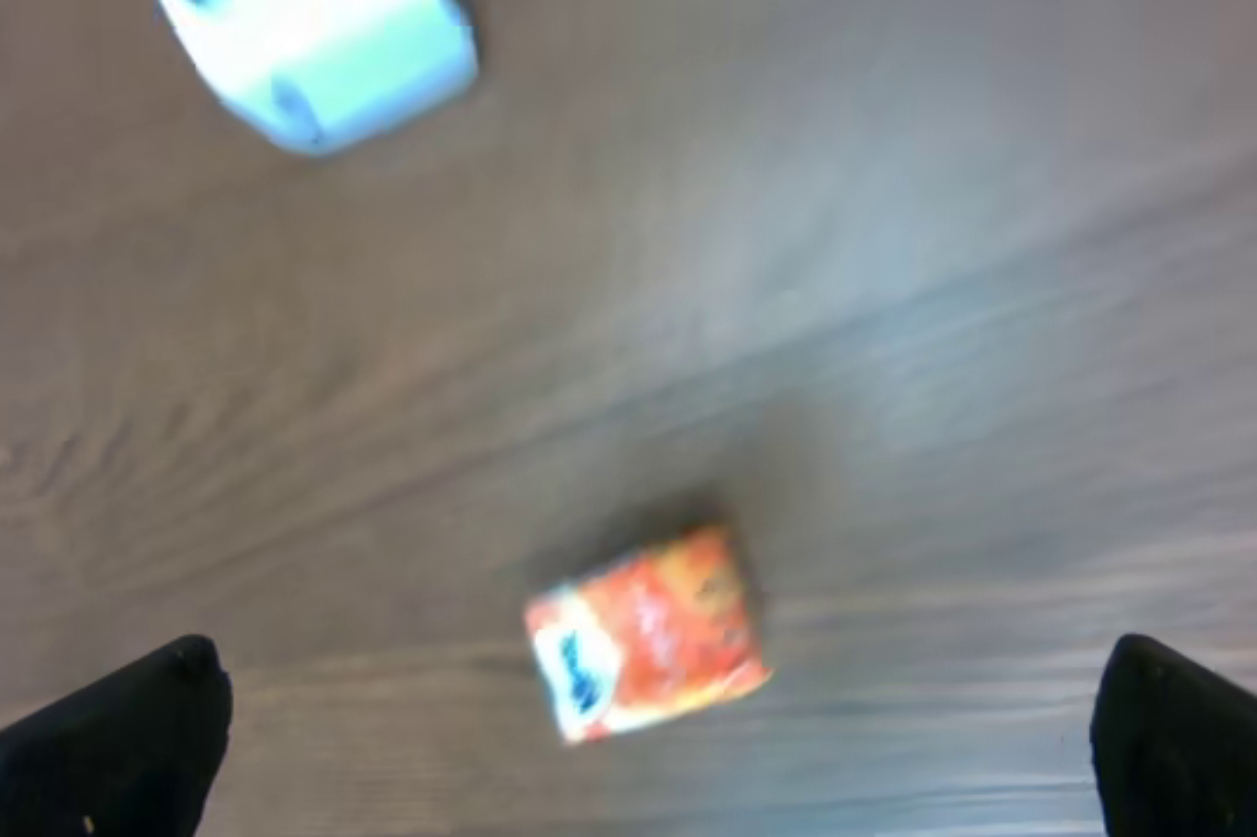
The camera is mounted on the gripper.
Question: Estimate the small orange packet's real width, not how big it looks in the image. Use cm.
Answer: Approximately 7.5 cm

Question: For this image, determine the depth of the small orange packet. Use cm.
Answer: Approximately 26.2 cm

